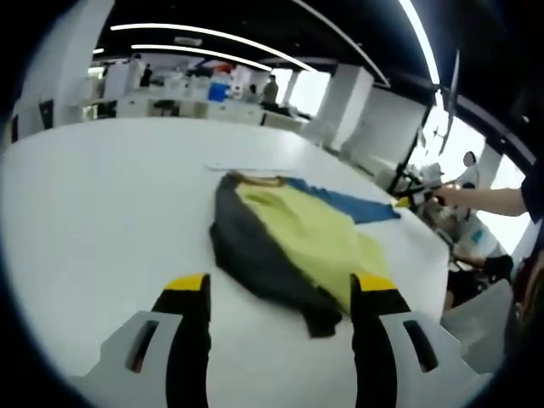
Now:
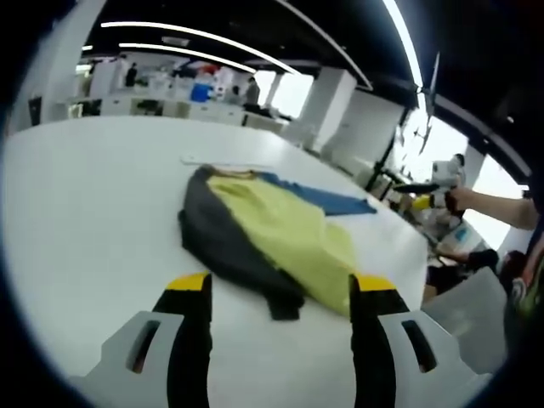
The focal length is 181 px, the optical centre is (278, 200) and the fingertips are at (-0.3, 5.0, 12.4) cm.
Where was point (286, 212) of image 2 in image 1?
[317, 221]
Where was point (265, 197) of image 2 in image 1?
[295, 206]
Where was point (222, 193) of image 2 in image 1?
[252, 203]
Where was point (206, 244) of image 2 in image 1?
[241, 261]
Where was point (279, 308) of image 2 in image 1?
[315, 324]
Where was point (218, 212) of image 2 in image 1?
[250, 225]
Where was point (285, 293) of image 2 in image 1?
[322, 310]
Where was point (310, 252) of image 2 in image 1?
[343, 265]
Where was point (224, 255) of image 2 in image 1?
[262, 273]
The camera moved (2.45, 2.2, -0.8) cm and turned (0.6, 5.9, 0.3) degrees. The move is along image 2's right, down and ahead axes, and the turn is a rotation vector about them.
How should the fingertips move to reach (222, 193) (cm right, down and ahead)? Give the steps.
Same point in image 1: (252, 203)
Lens distortion: small
Corrected for the turn = (252, 203) rotated by (-0.6, -5.9, -0.3) degrees = (233, 205)
Shift in y = 205 - 193 = 12 px
Pixels from centre = 205 - 200 = 5 px
Depth = (focal length * move down - pixels from centre * move ahead) / shift = (181 * 2.2 - 5 * (-0.8)) / 12 = (398.2 - (-4)) / 12 = 402.2 / 12 = 33.5 cm
Right of the camera: about -10.8 cm
Down from the camera: about -1.3 cm
From the fingertips = (right, down, depth) - fingertips = (-10.8, -1.3, 33.5) - (-0.3, 5.0, 12.4) = (-10.5, -6.3, 21.1) cm
Between the fingers? no
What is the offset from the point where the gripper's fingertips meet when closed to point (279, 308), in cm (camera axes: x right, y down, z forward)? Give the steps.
Same point in image 1: (315, 324)
Lens distortion: too large to triangulate
Estimated depth: about 18.1 cm
Right of the camera: about 0.1 cm
Down from the camera: about 12.4 cm
From the fingertips = (right, down, depth) - fingertips = (0.1, 12.4, 18.1) - (-0.3, 5.0, 12.4) = (0.4, 7.4, 5.7) cm
Between the fingers? no
